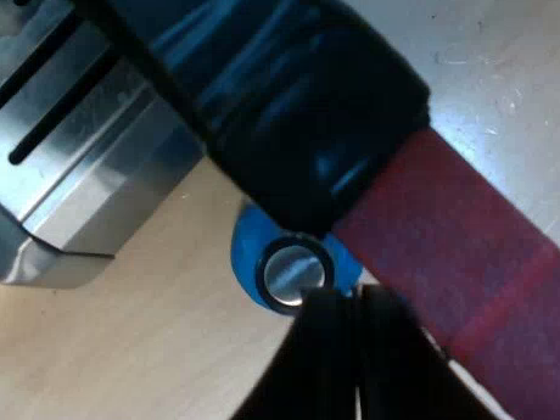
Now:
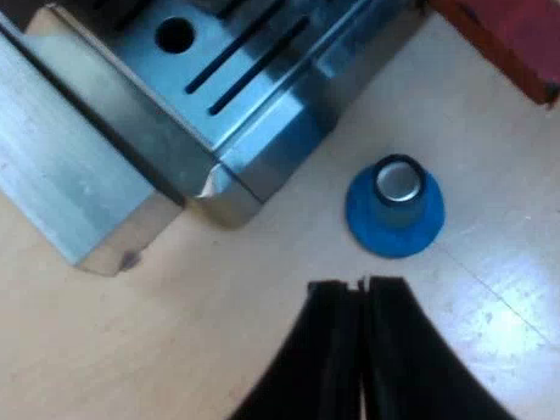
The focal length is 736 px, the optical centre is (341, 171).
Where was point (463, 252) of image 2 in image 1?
hidden
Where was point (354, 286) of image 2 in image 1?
on the gripper
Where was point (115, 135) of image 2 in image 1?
out of view
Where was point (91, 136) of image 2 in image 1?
out of view
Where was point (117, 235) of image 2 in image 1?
out of view
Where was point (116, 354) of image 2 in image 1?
out of view
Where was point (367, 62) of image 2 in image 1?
hidden
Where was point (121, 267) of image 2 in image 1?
out of view
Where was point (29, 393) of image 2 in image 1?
out of view
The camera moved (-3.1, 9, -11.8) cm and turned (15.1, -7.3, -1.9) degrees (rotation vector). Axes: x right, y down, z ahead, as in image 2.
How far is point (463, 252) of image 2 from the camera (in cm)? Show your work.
In image 1: hidden, so can't triangulate
Estimated depth ≈ 38.0 cm
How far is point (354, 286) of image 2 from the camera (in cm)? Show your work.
In image 1: it moves with the camera, so can't triangulate
Estimated depth ≈ 37.4 cm
